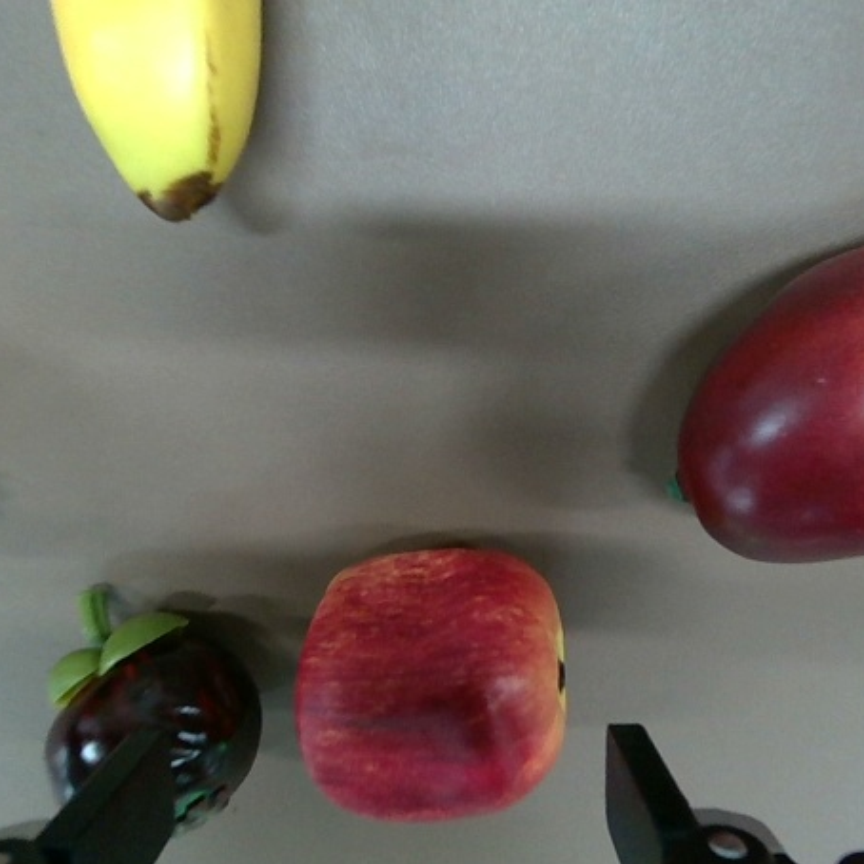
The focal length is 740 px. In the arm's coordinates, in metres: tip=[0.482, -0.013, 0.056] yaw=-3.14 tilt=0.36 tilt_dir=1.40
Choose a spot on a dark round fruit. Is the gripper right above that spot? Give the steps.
Dark round fruit: at (177, 686)
Where the gripper would land: (396, 722)
Gap right in the picture ≈ -0.064 m
Gap up in the picture ≈ -0.014 m, after correcting for the viewing angle (in raw pixels, the point is above the landing spot)
Picture right, in the arm's axes = (cos(yaw), sin(yaw)) = (cos(-3.14), sin(-3.14)) = (-1.000, -0.002)
Picture up, in the arm's axes = (-sin(yaw), cos(yaw)) = (0.002, -1.000)
Move = gap right × picture right + gap up × picture up = -0.064 × (-1.000, -0.002) + (-0.014) × (0.002, -1.000) = (0.064, 0.014) m
Target = tip + move = (0.482, -0.013) + (0.064, 0.014) = (0.546, 0.001) m
Length of the move = √(0.064² + 0.014²) = 0.066 m
Lined up (within 0.02 m)? 0.066 ≥ 0.02, so no
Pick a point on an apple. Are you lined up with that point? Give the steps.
Apple: at (431, 661)
Where the gripper would land: (396, 722)
Gap right in the picture ≈ 0.008 m
Gap up in the picture ≈ 0.012 m
Picture right, in the arm's axes = (cos(yaw), sin(yaw)) = (cos(-3.14), sin(-3.14)) = (-1.000, -0.002)
Picture up, in the arm's axes = (-sin(yaw), cos(yaw)) = (0.002, -1.000)
Move = gap right × picture right + gap up × picture up = 0.008 × (-1.000, -0.002) + 0.012 × (0.002, -1.000) = (-0.008, -0.012) m
Target = tip + move = (0.482, -0.013) + (-0.008, -0.012) = (0.474, -0.025) m
Length of the move = √((-0.008)² + (-0.012)²) = 0.014 m
Lined up (within 0.02 m)? 0.014 < 0.02, so yes
